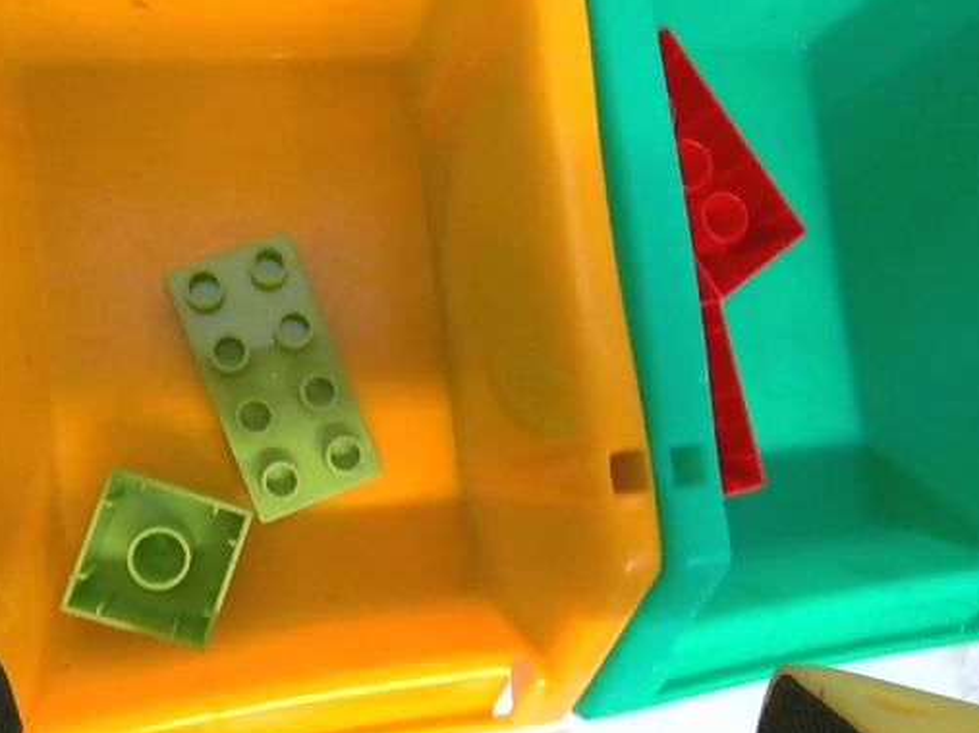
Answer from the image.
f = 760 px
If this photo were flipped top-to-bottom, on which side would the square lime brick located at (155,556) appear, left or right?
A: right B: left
B

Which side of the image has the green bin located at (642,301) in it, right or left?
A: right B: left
A

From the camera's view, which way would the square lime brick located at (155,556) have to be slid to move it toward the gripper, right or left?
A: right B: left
A

